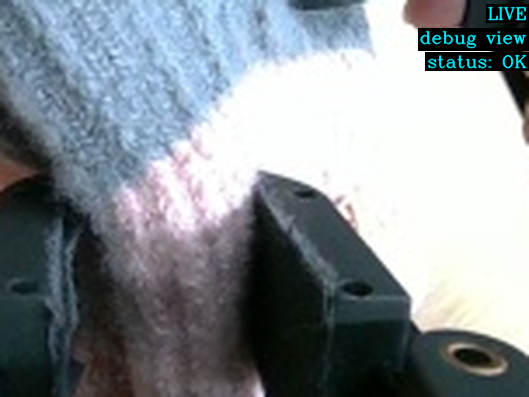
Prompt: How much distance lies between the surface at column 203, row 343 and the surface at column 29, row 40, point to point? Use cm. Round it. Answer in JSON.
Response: {"estimate_cm": 4}

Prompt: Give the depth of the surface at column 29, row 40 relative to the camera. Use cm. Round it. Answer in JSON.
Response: {"estimate_cm": 8}

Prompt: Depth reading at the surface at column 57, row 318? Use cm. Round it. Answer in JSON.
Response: {"estimate_cm": 7}

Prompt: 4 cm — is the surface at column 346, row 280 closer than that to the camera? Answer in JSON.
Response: {"estimate": false}

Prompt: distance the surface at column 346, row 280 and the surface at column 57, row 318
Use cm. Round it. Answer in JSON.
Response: {"estimate_cm": 3}

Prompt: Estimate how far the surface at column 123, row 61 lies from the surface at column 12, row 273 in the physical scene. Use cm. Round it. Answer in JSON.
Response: {"estimate_cm": 3}

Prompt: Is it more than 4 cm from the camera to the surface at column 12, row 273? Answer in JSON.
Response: {"estimate": true}

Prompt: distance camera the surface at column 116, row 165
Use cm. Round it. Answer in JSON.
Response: {"estimate_cm": 9}

